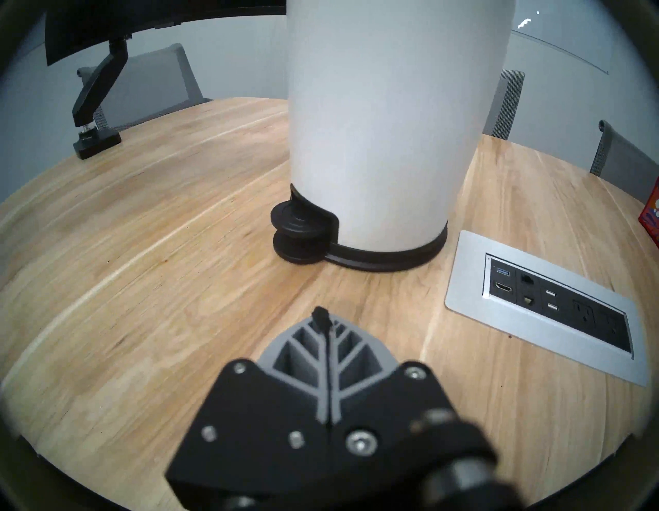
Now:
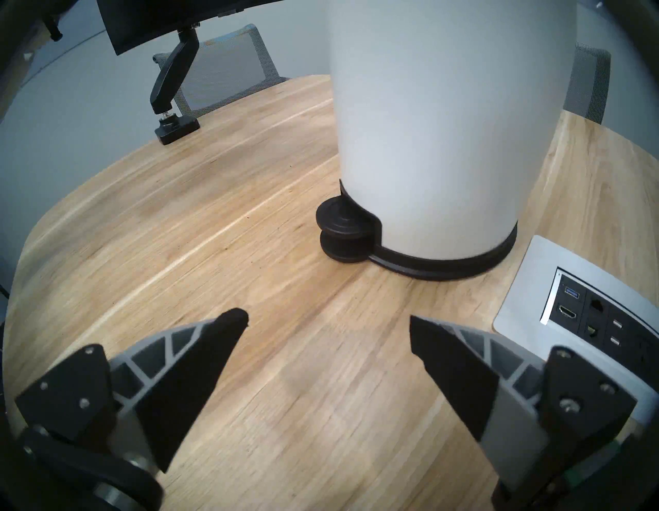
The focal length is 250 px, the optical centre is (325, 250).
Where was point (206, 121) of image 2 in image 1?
[127, 136]
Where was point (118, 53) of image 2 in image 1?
[49, 63]
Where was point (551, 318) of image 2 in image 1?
[491, 293]
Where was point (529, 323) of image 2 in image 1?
[474, 299]
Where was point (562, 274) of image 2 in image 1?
[491, 258]
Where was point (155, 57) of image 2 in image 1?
[79, 70]
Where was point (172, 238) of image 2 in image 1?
[99, 254]
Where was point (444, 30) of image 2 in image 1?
[406, 43]
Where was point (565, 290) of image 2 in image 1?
[497, 270]
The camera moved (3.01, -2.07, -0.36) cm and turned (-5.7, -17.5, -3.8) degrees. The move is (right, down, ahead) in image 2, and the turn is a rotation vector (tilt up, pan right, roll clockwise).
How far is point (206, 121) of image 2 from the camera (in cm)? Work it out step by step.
In image 1: (127, 136)
Lens distortion: too large to triangulate
Depth by eye ≈ 58.9 cm
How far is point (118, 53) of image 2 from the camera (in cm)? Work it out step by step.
In image 1: (49, 63)
Lens distortion: too large to triangulate
Depth by eye ≈ 47.8 cm
